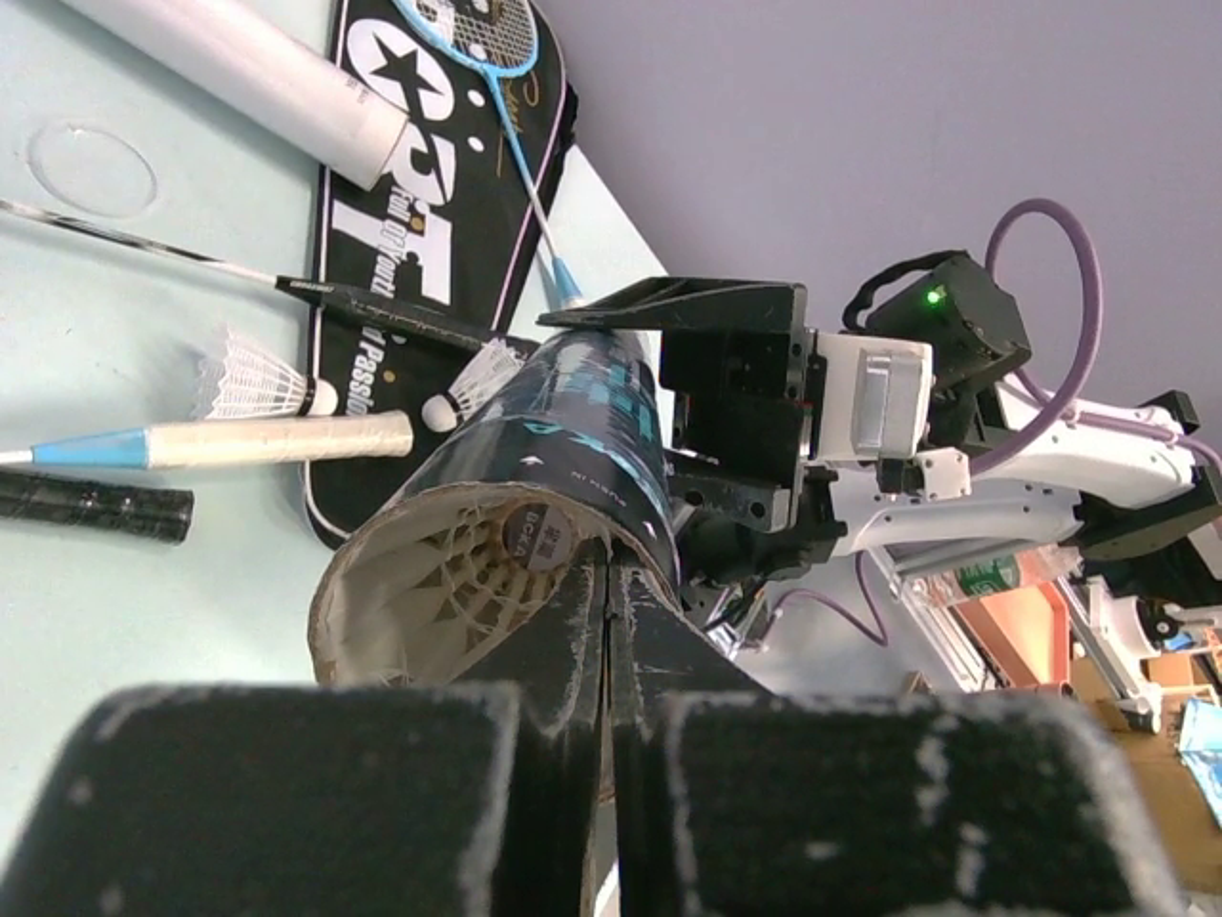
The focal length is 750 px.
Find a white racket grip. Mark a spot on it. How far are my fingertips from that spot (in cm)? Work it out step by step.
Where the fingertips would meet: at (608, 553), depth ~ 14.9 cm
White racket grip: at (210, 444), depth ~ 41.3 cm
Ahead = object depth - fingertip depth = 41.3 - 14.9 = 26.4 cm
Right of the fingertips ~ -22.5 cm
Down from the fingertips ~ -2.9 cm
Distance = sqrt(ahead**2 + right**2 + down**2) = sqrt(26.4**2 + (-22.5)**2 + (-2.9)**2) = 34.8 cm
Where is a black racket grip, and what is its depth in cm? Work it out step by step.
Position in the image: (41, 497)
Opposite edges: (92, 528), (97, 482)
Size in the image = sqrt((97 - 92)**2 + (528 - 482)**2) = 46 px
Real size ~ 2.4 cm
Distance = focal length * real size / size in the image = 750 * 2.4 / 46 = 39.1 cm
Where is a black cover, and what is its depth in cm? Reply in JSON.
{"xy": [468, 276], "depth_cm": 62.8}
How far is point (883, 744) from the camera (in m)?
0.033
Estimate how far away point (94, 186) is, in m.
0.458
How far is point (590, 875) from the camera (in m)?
0.077
